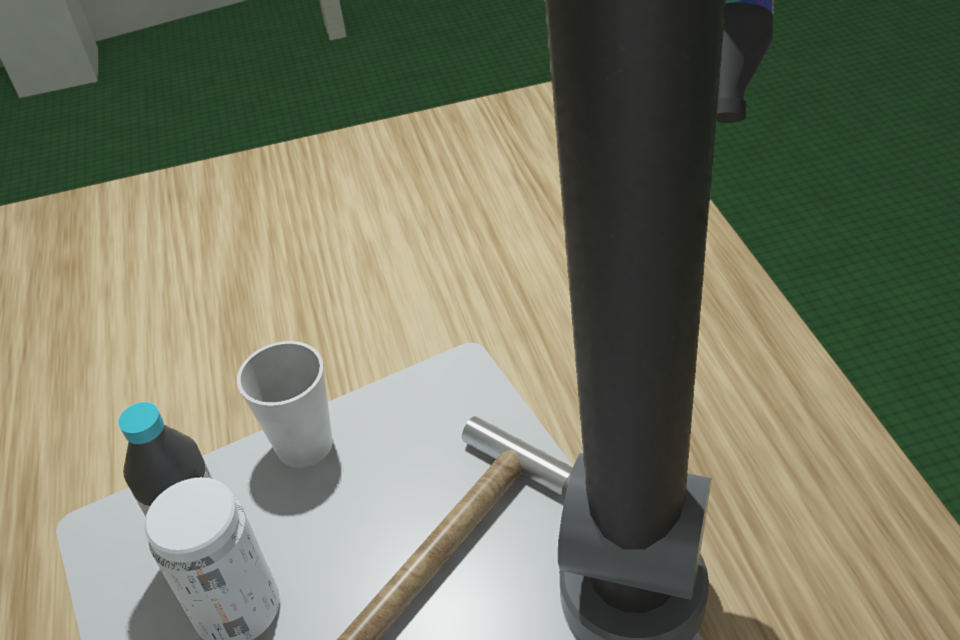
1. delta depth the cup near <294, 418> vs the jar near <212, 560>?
0.146 metres
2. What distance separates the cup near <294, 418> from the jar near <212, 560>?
0.173 metres
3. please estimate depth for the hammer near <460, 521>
0.822 metres
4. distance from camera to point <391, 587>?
0.781 metres
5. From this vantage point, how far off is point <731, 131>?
2.730 metres
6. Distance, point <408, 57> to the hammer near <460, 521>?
2.578 metres
